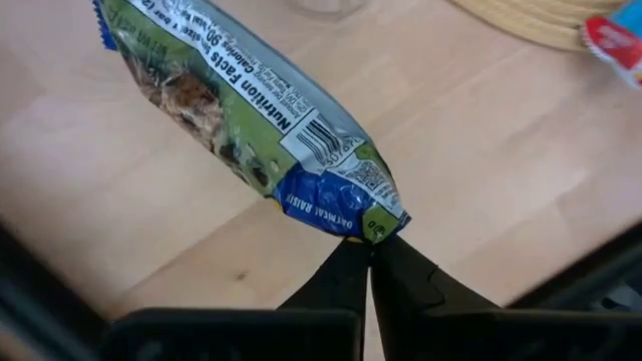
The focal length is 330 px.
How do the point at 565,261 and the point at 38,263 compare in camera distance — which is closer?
the point at 38,263

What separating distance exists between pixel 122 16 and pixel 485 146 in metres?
0.164

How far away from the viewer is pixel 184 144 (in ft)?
0.498

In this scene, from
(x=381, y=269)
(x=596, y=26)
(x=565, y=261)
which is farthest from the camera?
(x=565, y=261)

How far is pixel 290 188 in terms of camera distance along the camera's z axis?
0.293ft

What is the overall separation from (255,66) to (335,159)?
0.105ft

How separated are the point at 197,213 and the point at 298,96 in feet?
0.330

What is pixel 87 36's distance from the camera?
0.452 ft

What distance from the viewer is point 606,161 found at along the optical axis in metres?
0.183

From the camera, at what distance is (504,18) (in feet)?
0.502

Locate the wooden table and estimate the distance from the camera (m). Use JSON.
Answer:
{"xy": [482, 140], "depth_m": 0.169}

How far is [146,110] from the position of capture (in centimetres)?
14.7

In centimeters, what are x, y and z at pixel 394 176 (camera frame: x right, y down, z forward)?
(3.7, -0.4, 16.9)

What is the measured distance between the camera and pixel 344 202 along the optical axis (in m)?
0.087

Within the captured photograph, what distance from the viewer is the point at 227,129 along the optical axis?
3.51 inches

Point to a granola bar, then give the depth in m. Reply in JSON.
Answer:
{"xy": [241, 114], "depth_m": 0.086}

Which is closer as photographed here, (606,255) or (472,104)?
(472,104)

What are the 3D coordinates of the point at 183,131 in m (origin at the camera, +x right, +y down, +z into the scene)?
(-0.066, -0.024, 0.151)
